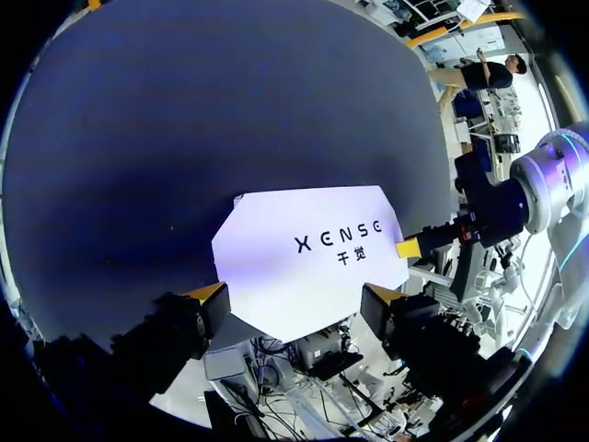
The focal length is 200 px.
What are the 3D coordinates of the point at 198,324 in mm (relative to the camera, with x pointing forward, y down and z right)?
(64, 45, -40)

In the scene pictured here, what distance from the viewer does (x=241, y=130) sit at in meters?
0.21

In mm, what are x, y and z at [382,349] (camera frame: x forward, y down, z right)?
(1829, 1666, 1078)

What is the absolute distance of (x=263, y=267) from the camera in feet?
0.55

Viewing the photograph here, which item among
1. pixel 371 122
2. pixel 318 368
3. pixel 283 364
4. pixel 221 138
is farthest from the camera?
pixel 283 364

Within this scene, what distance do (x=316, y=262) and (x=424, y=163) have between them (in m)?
0.41

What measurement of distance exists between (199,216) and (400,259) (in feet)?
0.85

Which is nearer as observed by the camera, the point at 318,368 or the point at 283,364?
the point at 318,368

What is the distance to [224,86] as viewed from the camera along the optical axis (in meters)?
0.19

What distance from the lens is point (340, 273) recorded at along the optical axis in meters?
0.19

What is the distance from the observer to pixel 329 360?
856 millimetres

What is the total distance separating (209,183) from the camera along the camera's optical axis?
0.651 feet

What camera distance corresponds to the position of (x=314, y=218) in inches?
7.77

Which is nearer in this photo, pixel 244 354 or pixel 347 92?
pixel 347 92

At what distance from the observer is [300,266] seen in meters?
0.18

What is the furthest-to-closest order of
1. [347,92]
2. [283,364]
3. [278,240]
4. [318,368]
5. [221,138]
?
1. [283,364]
2. [318,368]
3. [347,92]
4. [221,138]
5. [278,240]

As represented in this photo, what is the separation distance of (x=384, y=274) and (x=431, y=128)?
1.572 feet

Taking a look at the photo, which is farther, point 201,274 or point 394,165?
point 394,165

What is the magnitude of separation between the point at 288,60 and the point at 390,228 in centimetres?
29.0

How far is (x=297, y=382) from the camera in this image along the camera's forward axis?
983mm

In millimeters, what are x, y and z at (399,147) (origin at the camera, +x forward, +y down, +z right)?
(341, -140, 213)

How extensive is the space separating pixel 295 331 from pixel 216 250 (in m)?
0.10

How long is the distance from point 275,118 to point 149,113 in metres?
0.16
